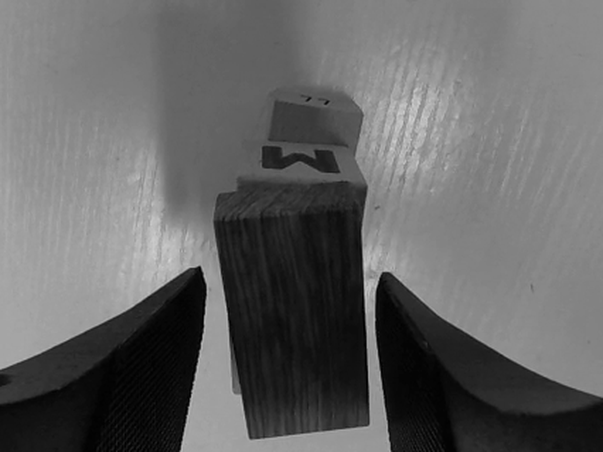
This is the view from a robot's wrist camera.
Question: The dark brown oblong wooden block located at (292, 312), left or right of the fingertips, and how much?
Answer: 0.1 in right

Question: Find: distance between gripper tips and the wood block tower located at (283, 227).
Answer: around 1.6 in

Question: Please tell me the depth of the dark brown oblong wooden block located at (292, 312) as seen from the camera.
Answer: around 4.7 in

